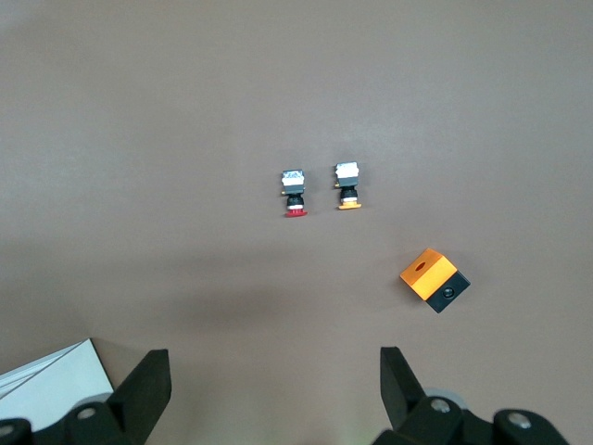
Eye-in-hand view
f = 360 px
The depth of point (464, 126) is 0.60 m.
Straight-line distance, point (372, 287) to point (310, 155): 0.26 m.
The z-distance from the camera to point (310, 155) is 0.62 m.
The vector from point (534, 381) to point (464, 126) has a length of 0.48 m.
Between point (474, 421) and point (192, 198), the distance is 0.59 m.
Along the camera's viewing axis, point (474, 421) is 0.11 m out.
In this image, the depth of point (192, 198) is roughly 0.63 m.
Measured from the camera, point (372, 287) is 0.64 m away.
